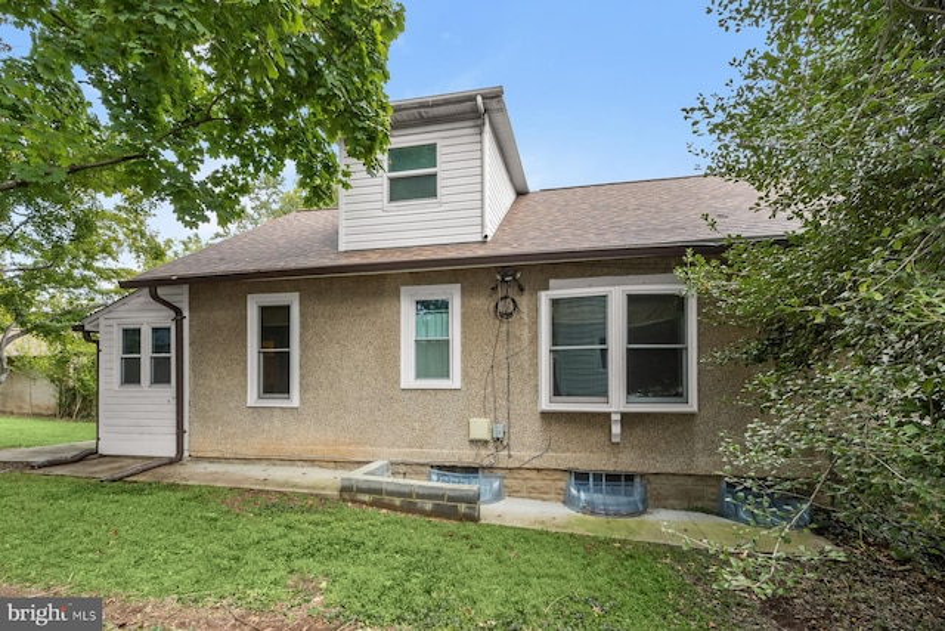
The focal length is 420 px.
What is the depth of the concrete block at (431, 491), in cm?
490.2
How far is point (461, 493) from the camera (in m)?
4.824
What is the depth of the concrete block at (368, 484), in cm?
518.0
